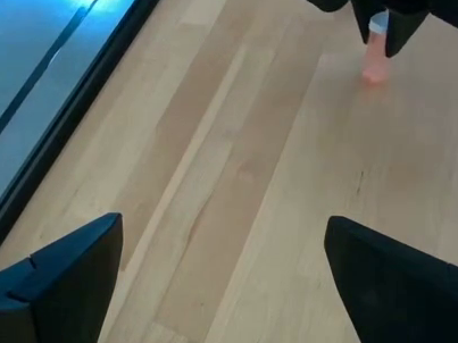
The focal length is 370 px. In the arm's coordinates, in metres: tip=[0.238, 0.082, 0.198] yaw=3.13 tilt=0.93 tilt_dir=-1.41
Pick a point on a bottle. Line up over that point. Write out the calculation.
Bottle: at (376, 64)
Spot straight below the gripper: (269, 337)
Gap right in the image ≈ 0.130 m
Gap up in the image ≈ 0.233 m
Image right, in the arm's axes = (cos(yaw), sin(yaw)) = (cos(3.13), sin(3.13)) = (-1.000, 0.012)
Image up, in the arm's axes = (-sin(yaw), cos(yaw)) = (-0.012, -1.000)
Move = gap right × image right + gap up × image up = 0.130 × (-1.000, 0.012) + 0.233 × (-0.012, -1.000) = (-0.133, -0.231) m
Goal = tip + move = (0.238, 0.082) + (-0.133, -0.231) = (0.105, -0.149) m
Length of the move = √((-0.133)² + (-0.231)²) = 0.267 m
Lined up already (within 0.02 m)? 0.267 ≥ 0.02, so no
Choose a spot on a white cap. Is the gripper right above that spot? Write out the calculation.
White cap: at (379, 19)
Spot straight below the gripper: (269, 337)
Gap right in the image ≈ 0.127 m
Gap up in the image ≈ 0.240 m
Image right, in the arm's axes = (cos(yaw), sin(yaw)) = (cos(3.13), sin(3.13)) = (-1.000, 0.012)
Image up, in the arm's axes = (-sin(yaw), cos(yaw)) = (-0.012, -1.000)
Move = gap right × image right + gap up × image up = 0.127 × (-1.000, 0.012) + 0.240 × (-0.012, -1.000) = (-0.130, -0.238) m
Goal = tip + move = (0.238, 0.082) + (-0.130, -0.238) = (0.108, -0.156) m
Length of the move = √((-0.130)² + (-0.238)²) = 0.271 m
Lined up (within 0.02 m)? 0.271 ≥ 0.02, so no
